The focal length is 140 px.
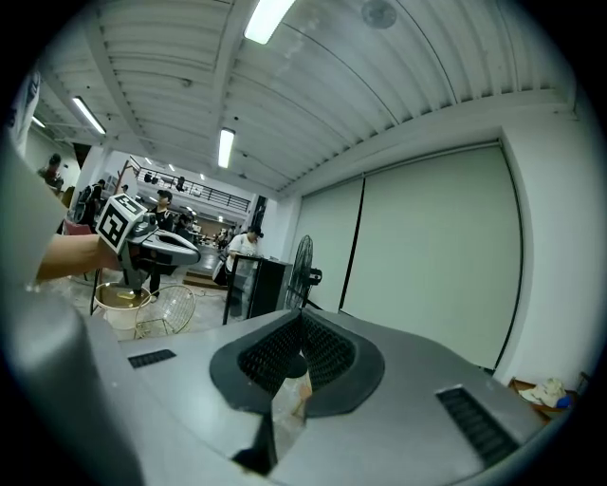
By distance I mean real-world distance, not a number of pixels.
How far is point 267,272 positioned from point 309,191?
1975 mm

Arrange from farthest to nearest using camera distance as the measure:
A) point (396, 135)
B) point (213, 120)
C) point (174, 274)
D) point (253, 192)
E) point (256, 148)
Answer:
point (253, 192) → point (174, 274) → point (256, 148) → point (213, 120) → point (396, 135)

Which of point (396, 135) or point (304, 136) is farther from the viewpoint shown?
point (304, 136)

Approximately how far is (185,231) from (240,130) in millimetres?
3816

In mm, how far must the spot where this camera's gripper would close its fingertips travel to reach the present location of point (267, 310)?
2017

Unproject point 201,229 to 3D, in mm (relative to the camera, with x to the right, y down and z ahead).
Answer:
(-3953, -438, 4858)

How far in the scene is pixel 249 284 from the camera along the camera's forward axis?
1.887 metres

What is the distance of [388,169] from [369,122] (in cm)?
63.2

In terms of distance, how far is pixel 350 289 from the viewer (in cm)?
171.8

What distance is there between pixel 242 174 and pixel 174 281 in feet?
8.847

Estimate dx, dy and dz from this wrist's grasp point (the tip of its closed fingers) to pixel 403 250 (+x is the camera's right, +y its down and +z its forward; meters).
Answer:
(1.026, 0.045, 1.184)

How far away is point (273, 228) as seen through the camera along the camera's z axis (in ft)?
13.174

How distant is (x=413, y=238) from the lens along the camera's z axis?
122.9 cm

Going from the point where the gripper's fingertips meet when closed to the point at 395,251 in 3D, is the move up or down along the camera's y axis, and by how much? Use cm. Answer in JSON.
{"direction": "down", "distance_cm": 5.8}

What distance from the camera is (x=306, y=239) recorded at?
4.431ft

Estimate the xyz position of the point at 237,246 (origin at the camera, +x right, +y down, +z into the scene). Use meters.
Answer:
(-1.060, 0.093, 2.177)

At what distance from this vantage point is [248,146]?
2.251 m

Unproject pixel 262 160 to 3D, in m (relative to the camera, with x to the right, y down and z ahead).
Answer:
(-0.856, -1.644, 2.677)

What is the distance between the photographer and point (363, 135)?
1565mm

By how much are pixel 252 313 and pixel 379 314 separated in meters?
1.662

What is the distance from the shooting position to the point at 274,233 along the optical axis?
151.64 inches

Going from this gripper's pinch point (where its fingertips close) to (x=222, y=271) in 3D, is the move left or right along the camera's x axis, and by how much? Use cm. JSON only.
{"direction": "left", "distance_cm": 128.9}

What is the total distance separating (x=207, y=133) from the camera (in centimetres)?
187.2

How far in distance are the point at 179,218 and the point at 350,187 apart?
5346 mm

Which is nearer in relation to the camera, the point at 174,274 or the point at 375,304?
the point at 375,304

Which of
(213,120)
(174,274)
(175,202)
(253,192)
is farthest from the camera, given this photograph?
(175,202)

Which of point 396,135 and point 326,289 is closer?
point 396,135
